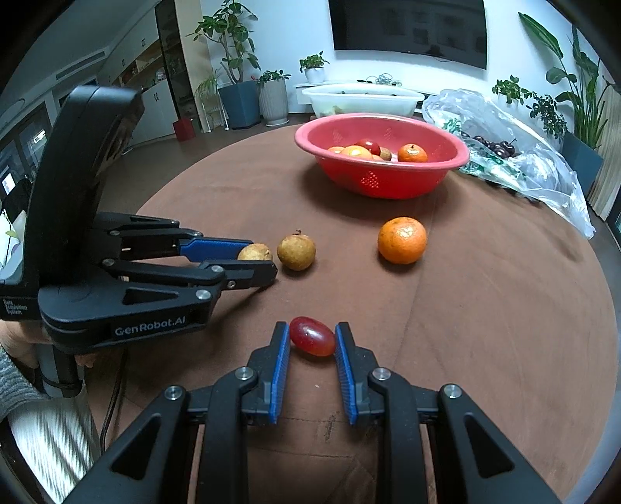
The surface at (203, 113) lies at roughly 220.3cm from the camera.
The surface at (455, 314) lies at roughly 13.4cm from the camera.
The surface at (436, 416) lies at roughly 6.0cm from the camera.
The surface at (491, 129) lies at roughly 25.5cm from the camera.
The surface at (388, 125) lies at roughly 27.7cm from the camera.
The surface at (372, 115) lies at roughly 27.7cm from the camera.
